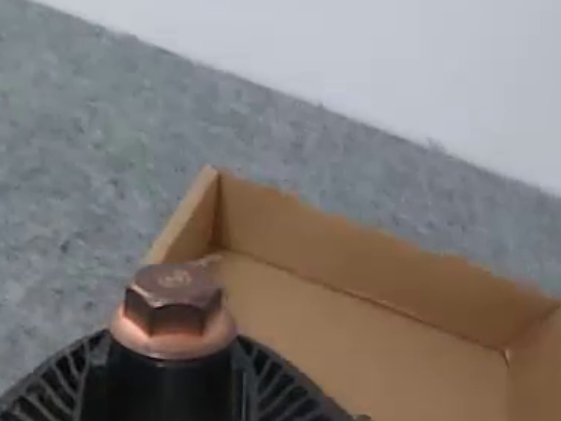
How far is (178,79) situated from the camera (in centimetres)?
41.6

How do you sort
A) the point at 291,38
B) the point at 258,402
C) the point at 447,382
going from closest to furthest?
1. the point at 258,402
2. the point at 447,382
3. the point at 291,38

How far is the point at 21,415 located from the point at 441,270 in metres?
0.231

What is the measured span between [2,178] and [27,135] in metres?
0.036

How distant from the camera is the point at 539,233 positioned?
388 millimetres

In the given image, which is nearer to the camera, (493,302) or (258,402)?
(258,402)

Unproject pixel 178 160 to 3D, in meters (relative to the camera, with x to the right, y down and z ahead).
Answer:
(-0.054, -0.026, 0.356)

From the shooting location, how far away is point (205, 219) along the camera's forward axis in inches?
11.55

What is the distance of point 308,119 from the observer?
42.0 cm

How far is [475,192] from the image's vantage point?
0.405m

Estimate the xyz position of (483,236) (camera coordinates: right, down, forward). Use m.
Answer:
(0.104, 0.013, 0.370)

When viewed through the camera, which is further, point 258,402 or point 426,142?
point 426,142

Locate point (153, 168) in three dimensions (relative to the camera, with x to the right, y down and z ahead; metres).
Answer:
(-0.066, -0.022, 0.348)

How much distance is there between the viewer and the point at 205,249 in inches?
12.18

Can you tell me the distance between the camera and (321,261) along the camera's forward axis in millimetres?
314

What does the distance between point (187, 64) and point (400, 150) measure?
143 millimetres

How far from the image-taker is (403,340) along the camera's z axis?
0.309m

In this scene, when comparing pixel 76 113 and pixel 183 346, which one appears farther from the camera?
pixel 76 113

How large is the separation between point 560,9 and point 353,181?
0.135 m

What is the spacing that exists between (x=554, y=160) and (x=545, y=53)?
0.070 m

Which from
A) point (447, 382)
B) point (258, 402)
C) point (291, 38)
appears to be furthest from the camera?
point (291, 38)

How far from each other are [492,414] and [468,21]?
0.209m

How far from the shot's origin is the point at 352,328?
0.307 metres
